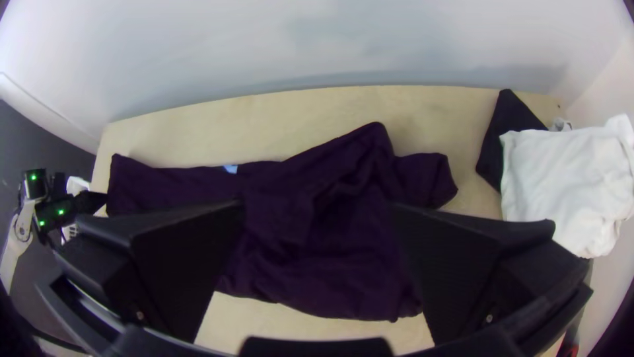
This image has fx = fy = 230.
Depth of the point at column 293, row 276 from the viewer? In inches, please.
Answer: approx. 8.8 inches
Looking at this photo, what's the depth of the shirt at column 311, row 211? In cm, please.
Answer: approx. 21.5 centimeters
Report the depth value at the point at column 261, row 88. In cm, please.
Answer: approx. 41.7 centimeters
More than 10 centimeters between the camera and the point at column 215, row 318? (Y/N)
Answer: Y
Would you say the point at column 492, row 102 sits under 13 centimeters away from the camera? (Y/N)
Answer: N
